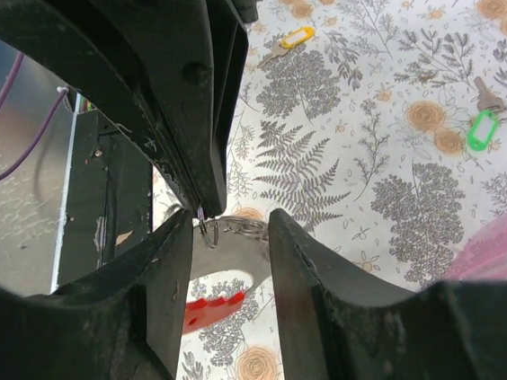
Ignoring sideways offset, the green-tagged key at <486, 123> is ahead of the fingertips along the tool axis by twenty-two centimetres.
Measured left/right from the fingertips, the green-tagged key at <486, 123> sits twenty-eight centimetres to the right.
